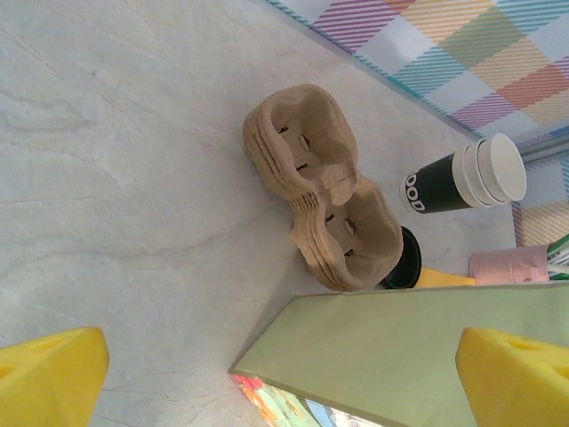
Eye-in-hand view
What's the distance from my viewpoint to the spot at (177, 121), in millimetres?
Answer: ~357 millimetres
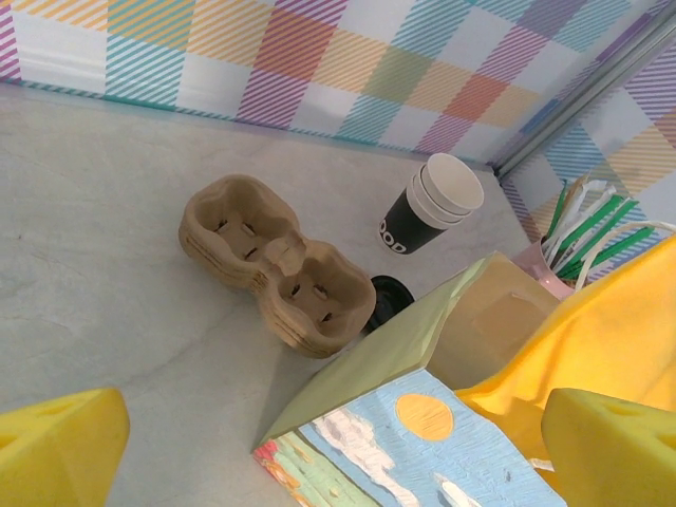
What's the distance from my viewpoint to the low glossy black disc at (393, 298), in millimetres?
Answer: ~548 millimetres
